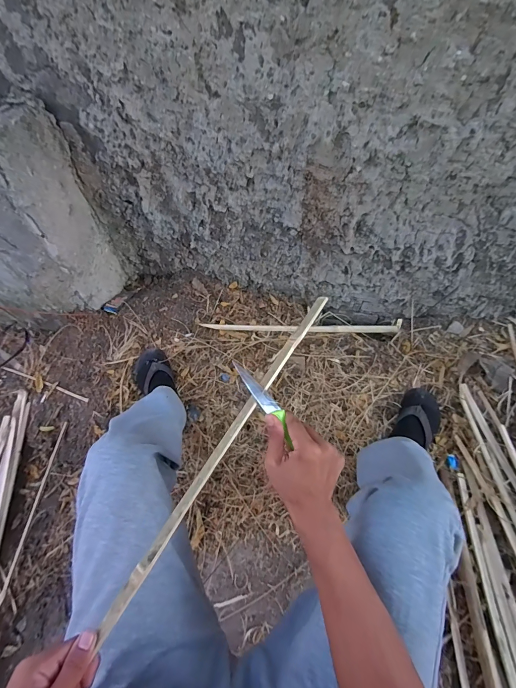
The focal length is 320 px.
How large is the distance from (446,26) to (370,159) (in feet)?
0.725

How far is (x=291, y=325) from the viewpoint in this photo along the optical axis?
41.82 inches

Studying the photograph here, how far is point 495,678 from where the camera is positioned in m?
0.602

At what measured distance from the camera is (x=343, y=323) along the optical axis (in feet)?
3.659

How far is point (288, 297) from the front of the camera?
3.635 feet

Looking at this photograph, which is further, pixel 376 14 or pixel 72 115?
pixel 72 115

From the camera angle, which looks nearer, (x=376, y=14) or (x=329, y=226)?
(x=376, y=14)

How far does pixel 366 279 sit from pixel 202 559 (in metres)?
0.863

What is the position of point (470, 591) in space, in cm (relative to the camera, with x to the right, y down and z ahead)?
(44.2, 51.4, 67.3)

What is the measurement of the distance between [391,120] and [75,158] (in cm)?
77.6

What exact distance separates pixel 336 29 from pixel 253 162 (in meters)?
0.281

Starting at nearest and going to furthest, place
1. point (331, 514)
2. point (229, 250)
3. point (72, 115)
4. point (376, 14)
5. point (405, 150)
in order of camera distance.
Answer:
point (331, 514)
point (376, 14)
point (405, 150)
point (72, 115)
point (229, 250)

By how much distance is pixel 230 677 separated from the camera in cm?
43.5

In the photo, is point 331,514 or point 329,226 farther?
point 329,226

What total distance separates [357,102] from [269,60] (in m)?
0.185

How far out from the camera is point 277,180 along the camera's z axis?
802 millimetres

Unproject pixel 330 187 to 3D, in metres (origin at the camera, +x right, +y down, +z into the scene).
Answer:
(0.175, -0.378, 0.781)

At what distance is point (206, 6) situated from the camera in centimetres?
57.8

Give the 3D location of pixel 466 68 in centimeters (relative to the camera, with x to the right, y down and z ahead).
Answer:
(36.5, -48.2, 56.7)

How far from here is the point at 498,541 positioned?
0.724m

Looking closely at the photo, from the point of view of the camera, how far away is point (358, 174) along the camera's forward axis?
29.15 inches

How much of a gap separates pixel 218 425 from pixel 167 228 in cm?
60.4

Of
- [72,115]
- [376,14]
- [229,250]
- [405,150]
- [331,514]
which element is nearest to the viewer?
[331,514]
